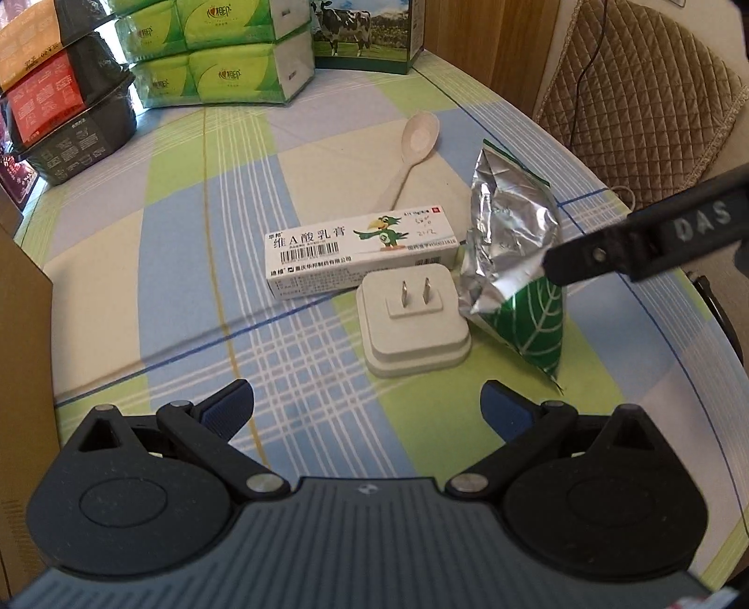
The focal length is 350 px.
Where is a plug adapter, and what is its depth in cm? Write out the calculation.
Pixel: (414, 319)
Opposite edges: (405, 267), (421, 371)
Span in the image = √((421 − 405)² + (371 − 267)²) = 105 px
True span ≈ 6.2 cm
Distance from the camera = focal length × true span ÷ span in the image = 350 × 6.2 ÷ 105 = 20.7 cm
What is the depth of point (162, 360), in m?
0.206
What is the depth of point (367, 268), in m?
0.218
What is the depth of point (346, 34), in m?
0.364
